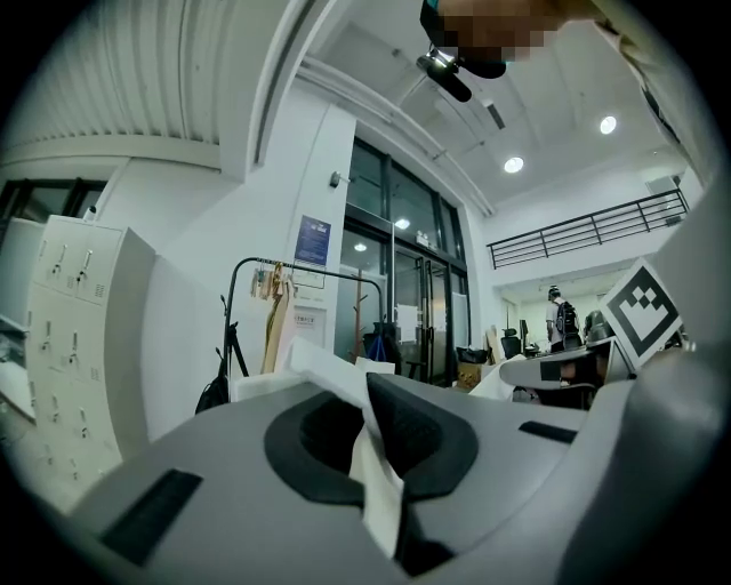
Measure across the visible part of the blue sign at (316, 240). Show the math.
Real span ~ 27.9 cm
Opposite edges: (298, 237), (327, 243)
Span in pixels = sqrt((327 - 298)**2 + (243 - 237)**2) = 30 px
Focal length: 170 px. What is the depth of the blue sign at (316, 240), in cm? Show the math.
Distance from the camera = focal length * real span / span in pixels = 170 * 27.9 / 30 = 158.1 cm
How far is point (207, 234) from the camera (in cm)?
105.5
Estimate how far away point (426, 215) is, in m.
3.72
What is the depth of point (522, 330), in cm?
462.9
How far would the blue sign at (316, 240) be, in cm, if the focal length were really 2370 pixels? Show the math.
Distance from the camera = focal length * real span / span in pixels = 2370 * 27.9 / 30 = 2204.1 cm
